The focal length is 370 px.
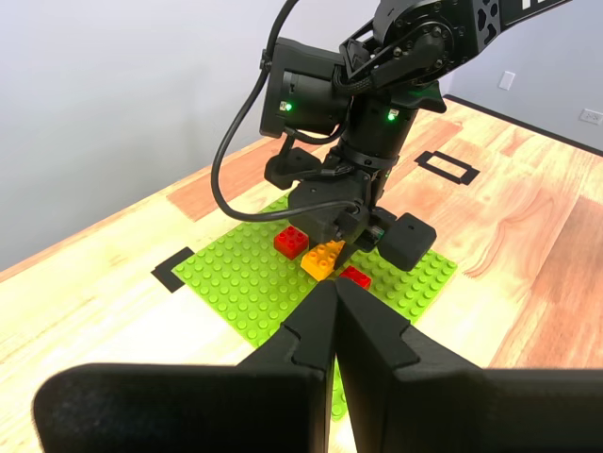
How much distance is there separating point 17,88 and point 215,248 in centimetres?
67.4

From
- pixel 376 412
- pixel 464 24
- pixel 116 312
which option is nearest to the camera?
pixel 376 412

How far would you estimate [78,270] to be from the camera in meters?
0.44

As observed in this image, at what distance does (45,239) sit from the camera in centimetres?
101.4

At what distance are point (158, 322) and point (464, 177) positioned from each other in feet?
1.69

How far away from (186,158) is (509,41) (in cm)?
214.8

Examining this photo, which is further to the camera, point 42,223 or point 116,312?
point 42,223

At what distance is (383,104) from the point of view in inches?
12.20

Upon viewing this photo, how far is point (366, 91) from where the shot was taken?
0.30 meters

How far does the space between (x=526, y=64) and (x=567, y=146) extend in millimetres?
1973

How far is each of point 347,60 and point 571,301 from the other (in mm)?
393

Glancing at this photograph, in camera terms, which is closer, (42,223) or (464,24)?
(464,24)

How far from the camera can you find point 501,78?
238.4 centimetres

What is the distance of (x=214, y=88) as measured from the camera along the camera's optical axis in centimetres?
118.0

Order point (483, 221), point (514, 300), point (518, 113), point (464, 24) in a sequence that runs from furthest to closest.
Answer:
point (518, 113), point (483, 221), point (514, 300), point (464, 24)

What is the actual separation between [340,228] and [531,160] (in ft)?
1.70

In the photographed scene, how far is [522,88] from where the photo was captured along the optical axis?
2.33m

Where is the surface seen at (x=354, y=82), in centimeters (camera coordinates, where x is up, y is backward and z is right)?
(11.4, -29.4, 4.5)

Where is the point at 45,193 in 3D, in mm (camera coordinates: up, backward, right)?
(82, -948, -654)

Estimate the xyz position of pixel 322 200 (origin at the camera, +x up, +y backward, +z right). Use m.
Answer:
(0.021, -0.317, 0.020)

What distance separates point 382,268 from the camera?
46.0cm

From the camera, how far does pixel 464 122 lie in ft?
2.49
